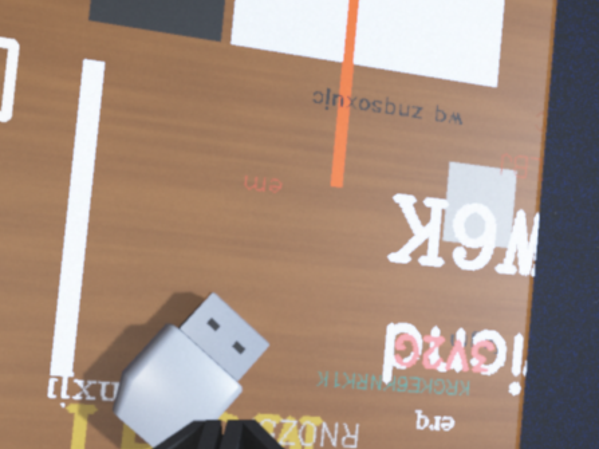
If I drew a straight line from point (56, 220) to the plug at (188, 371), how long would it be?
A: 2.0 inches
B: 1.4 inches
B
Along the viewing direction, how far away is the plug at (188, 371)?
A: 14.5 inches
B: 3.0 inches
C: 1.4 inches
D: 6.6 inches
D
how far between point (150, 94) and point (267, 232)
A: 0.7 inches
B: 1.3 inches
B
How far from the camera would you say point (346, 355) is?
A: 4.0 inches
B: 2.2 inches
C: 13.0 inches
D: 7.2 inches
D
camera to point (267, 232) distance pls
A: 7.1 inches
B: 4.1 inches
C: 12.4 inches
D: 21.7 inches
A
